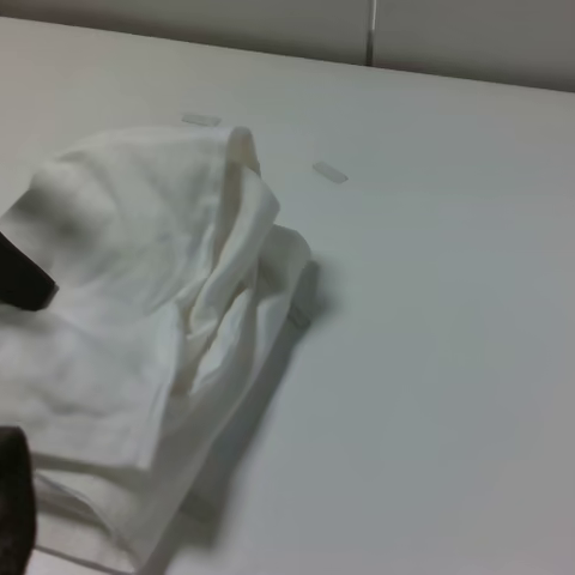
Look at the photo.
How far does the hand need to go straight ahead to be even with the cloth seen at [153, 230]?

about 11.3 in

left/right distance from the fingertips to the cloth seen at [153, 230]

left by 3.0 in

